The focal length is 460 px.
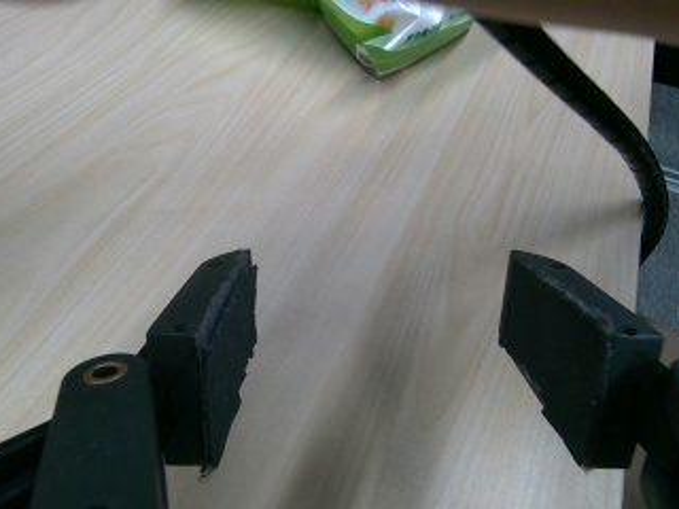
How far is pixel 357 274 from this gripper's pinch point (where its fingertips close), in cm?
8.6

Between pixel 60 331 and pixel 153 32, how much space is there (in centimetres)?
21.6

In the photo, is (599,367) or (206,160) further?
(206,160)

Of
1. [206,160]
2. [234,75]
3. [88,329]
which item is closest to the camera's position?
[88,329]

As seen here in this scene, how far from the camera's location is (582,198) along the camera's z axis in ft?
0.767

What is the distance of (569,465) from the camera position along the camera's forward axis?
157mm

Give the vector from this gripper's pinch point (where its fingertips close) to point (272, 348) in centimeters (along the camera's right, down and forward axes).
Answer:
(-3.5, 2.9, 6.4)

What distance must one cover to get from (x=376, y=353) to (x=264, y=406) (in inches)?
1.83

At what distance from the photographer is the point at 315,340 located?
180 mm

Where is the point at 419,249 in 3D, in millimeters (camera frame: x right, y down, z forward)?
(36, -2, 209)

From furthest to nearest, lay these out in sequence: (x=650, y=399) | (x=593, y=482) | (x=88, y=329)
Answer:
1. (x=88, y=329)
2. (x=593, y=482)
3. (x=650, y=399)

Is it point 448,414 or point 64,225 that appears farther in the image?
point 64,225

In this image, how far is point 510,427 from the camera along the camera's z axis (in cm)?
16.4

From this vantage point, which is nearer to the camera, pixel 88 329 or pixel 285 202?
pixel 88 329

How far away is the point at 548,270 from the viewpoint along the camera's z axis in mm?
94

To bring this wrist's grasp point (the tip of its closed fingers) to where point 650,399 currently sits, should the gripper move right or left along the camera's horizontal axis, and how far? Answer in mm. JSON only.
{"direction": "right", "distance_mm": 39}

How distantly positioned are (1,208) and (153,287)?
87 mm

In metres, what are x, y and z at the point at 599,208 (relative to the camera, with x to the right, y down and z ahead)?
(0.130, -0.023, 0.230)

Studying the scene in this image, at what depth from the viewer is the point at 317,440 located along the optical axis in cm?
15.8

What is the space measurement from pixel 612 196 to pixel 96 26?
13.00 inches

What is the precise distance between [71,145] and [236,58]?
0.372ft

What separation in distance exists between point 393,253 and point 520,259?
0.105m

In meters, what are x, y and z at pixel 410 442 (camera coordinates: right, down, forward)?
(0.025, 0.065, 0.159)

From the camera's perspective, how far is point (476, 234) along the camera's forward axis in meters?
0.216

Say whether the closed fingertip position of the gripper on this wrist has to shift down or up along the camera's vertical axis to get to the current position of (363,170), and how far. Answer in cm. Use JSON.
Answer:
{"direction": "up", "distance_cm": 5.1}

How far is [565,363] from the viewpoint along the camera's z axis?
83 millimetres

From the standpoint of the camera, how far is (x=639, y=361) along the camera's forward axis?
7.1 cm
